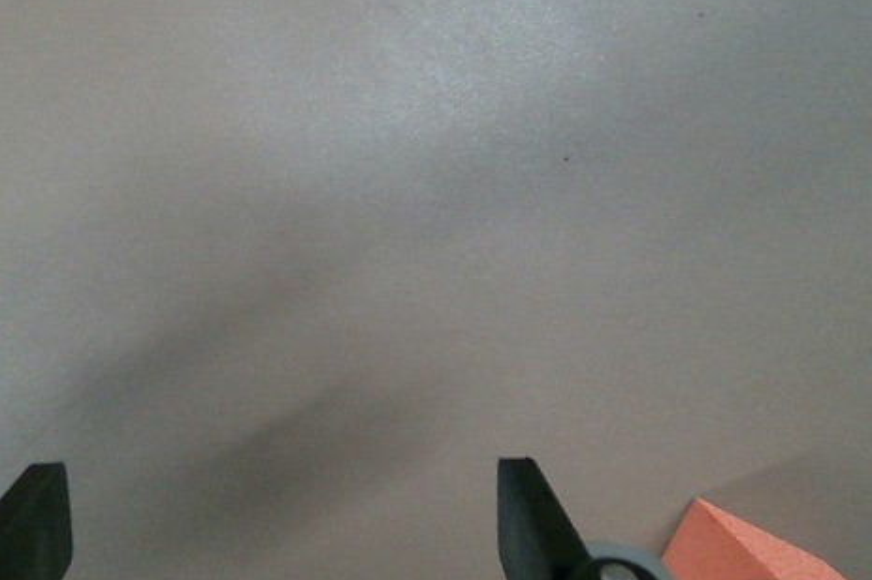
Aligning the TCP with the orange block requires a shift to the right.
